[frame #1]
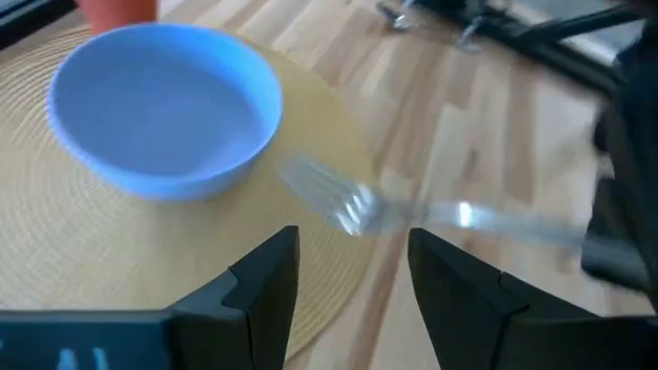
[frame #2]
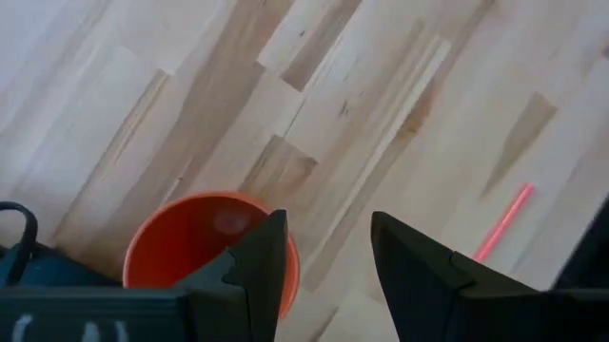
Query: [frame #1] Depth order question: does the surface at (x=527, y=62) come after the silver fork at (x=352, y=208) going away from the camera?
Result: yes
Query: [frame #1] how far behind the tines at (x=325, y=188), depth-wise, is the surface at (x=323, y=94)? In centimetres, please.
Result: It's 6.4 cm deeper.
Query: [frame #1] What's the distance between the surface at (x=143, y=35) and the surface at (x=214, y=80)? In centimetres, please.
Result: Best guess: 6.3 cm.
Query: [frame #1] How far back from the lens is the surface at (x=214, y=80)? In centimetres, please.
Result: Roughly 30.4 cm.
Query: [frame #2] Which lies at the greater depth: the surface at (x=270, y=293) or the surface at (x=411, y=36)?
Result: The surface at (x=411, y=36) is farther.
